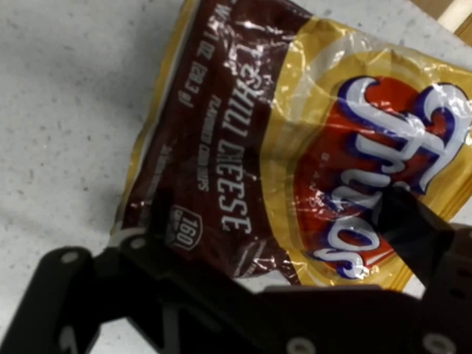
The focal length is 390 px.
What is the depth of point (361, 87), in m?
0.137
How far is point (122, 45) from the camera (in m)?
0.145
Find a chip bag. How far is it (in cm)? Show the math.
Pixel: (308, 115)
Endpoints: (278, 270), (371, 36)
Size in pixels = sqrt((371 - 278)^2 + (270 - 36)^2) = 252 px
Physical size ≈ 9.5 cm
Depth = focal length * physical size / size in pixels = 390 * 9.5 / 252 = 14.7 cm
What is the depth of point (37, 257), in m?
0.193
